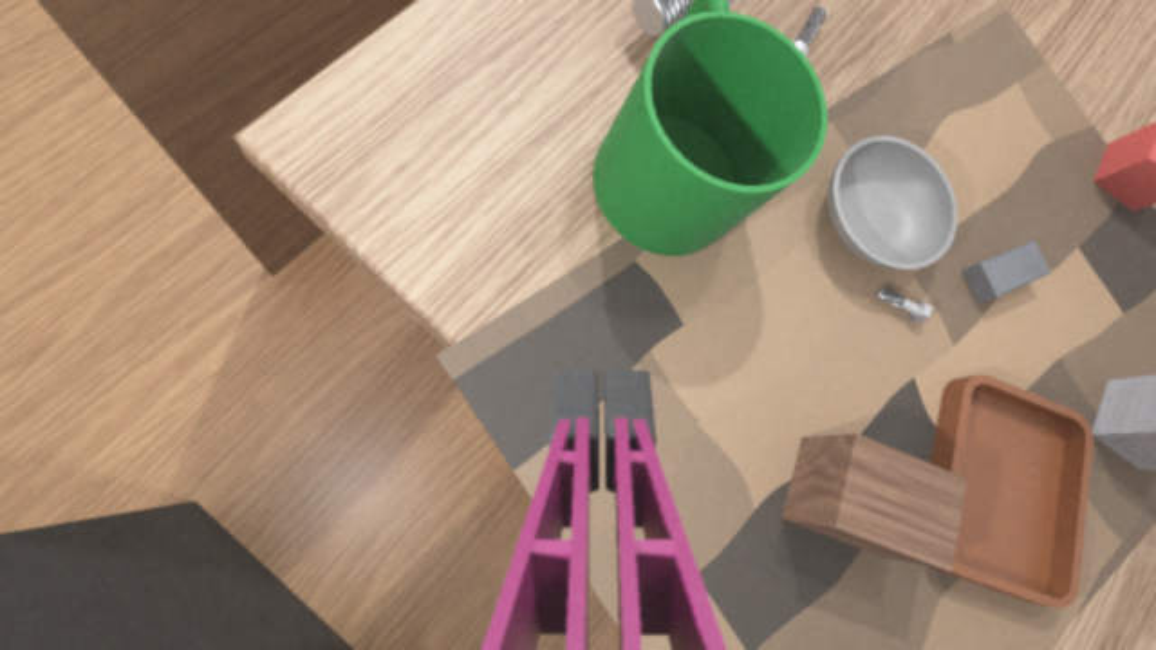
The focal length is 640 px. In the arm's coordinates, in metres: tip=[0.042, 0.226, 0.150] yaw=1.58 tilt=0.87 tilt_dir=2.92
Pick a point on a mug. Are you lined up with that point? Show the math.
Mug: pixel (717, 121)
Going straight down, the gripper lands at: (495, 436)
Offset right in the picture ≈ 0.123 m
Offset up in the picture ≈ 0.180 m
Picture right, in the arm's axes = (cos(yaw), sin(yaw)) = (cos(1.58), sin(1.58)) = (-0.009, 1.000)
Picture up, in the arm's axes = (-sin(yaw), cos(yaw)) = (-1.000, -0.009)
Move = offset right · picture right + offset up · picture up = 0.123 · (-0.009, 1.000) + 0.180 · (-1.000, -0.009) = (-0.181, 0.121) m
Goal = tip + move = (0.042, 0.226) + (-0.181, 0.121) = (-0.139, 0.347) m
Distance to move = √((-0.181)² + 0.121²) = 0.218 m
Lined up (within 0.02 m)? 0.218 ≥ 0.02, so no
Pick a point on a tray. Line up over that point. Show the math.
Tray: pixel (1016, 488)
Going straight down, the gripper lands at: (495, 436)
Offset right in the picture ≈ 0.312 m
Offset up in the picture ≈ -0.030 m
Picture right, in the arm's axes = (cos(yaw), sin(yaw)) = (cos(1.58), sin(1.58)) = (-0.009, 1.000)
Picture up, in the arm's axes = (-sin(yaw), cos(yaw)) = (-1.000, -0.009)
Move = offset right · picture right + offset up · picture up = 0.312 · (-0.009, 1.000) + (-0.030) · (-1.000, -0.009) = (0.027, 0.312) m
Goal = tip + move = (0.042, 0.226) + (0.027, 0.312) = (0.069, 0.538) m
Distance to move = √(0.027² + 0.312²) = 0.313 m
Lined up to begin with (within 0.02 m)? 0.313 ≥ 0.02, so no
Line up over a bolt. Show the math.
Bolt: pixel (905, 304)
Going straight down, the gripper lands at: (495, 436)
Offset right in the picture ≈ 0.244 m
Offset up in the picture ≈ 0.079 m
Picture right, in the arm's axes = (cos(yaw), sin(yaw)) = (cos(1.58), sin(1.58)) = (-0.009, 1.000)
Picture up, in the arm's axes = (-sin(yaw), cos(yaw)) = (-1.000, -0.009)
Move = offset right · picture right + offset up · picture up = 0.244 · (-0.009, 1.000) + 0.079 · (-1.000, -0.009) = (-0.081, 0.243) m
Goal = tip + move = (0.042, 0.226) + (-0.081, 0.243) = (-0.039, 0.469) m
Distance to move = √((-0.081)² + 0.243²) = 0.256 m
Lined up to begin with (within 0.02 m)? 0.256 ≥ 0.02, so no
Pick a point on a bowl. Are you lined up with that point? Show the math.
Bowl: pixel (893, 204)
Going straight down, the gripper lands at: (495, 436)
Offset right in the picture ≈ 0.247 m
Offset up in the picture ≈ 0.146 m
Picture right, in the arm's axes = (cos(yaw), sin(yaw)) = (cos(1.58), sin(1.58)) = (-0.009, 1.000)
Picture up, in the arm's axes = (-sin(yaw), cos(yaw)) = (-1.000, -0.009)
Move = offset right · picture right + offset up · picture up = 0.247 · (-0.009, 1.000) + 0.146 · (-1.000, -0.009) = (-0.148, 0.246) m
Goal = tip + move = (0.042, 0.226) + (-0.148, 0.246) = (-0.106, 0.472) m
Distance to move = √((-0.148)² + 0.246²) = 0.287 m
Lined up (within 0.02 m)? 0.287 ≥ 0.02, so no
